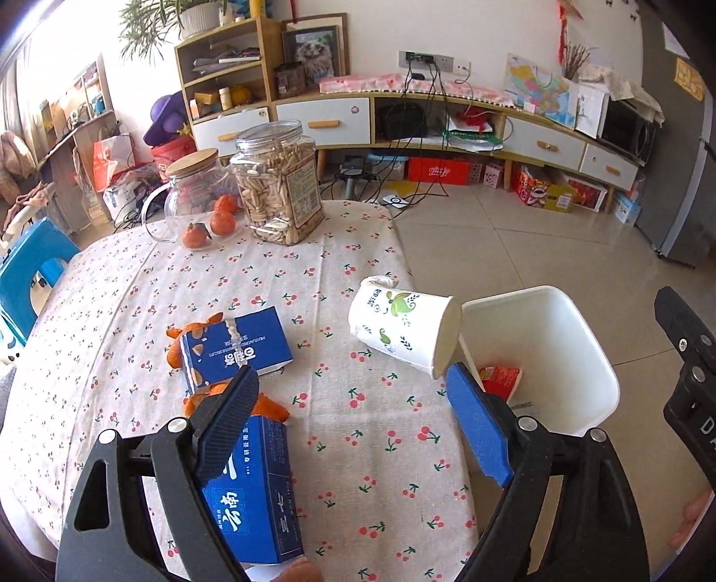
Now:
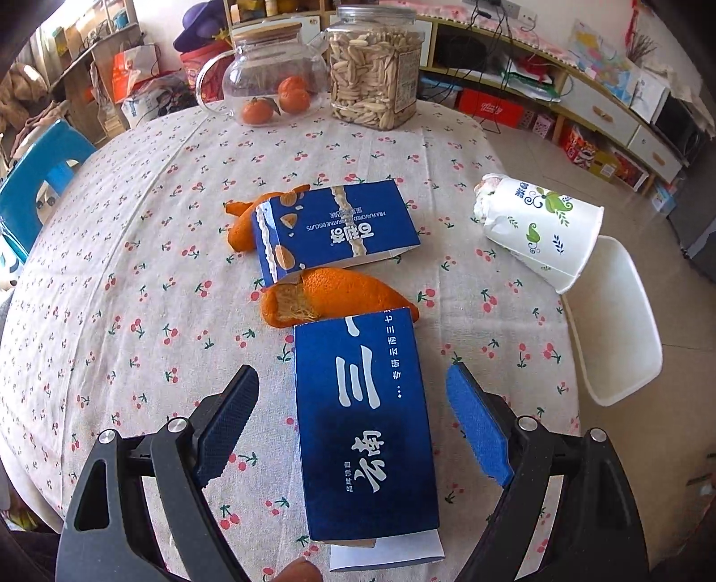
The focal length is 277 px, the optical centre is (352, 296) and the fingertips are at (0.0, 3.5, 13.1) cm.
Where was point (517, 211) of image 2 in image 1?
[369, 319]
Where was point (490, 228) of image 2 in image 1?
[355, 334]
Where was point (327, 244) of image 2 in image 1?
[223, 366]
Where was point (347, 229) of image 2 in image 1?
[236, 354]
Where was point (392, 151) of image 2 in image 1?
[292, 267]
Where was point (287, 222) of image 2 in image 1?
[196, 351]
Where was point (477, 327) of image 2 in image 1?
[341, 421]
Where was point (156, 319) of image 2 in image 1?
[126, 414]
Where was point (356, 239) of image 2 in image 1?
[243, 361]
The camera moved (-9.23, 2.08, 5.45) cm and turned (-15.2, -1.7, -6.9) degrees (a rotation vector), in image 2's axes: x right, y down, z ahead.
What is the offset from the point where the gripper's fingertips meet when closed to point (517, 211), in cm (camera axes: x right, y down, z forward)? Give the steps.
Same point in image 1: (369, 319)
Lens distortion: too large to triangulate
Depth by eye ≈ 15.7 cm
Right of the camera ≈ 11.2 cm
Down from the camera ≈ -5.7 cm
From the fingertips = (right, down, depth) − fingertips = (11.2, -5.7, 15.7) − (0.0, 3.5, 13.1) = (11.2, -9.2, 2.6) cm
Would closing now pinch that exact spot? no
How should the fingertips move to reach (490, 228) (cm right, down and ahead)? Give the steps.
Same point in image 1: (355, 334)
Lens distortion: too large to triangulate
Depth by eye ≈ 18.1 cm
Right of the camera ≈ 10.1 cm
Down from the camera ≈ -5.0 cm
From the fingertips = (right, down, depth) − fingertips = (10.1, -5.0, 18.1) − (0.0, 3.5, 13.1) = (10.1, -8.5, 5.0) cm
Would closing now pinch that exact spot? no
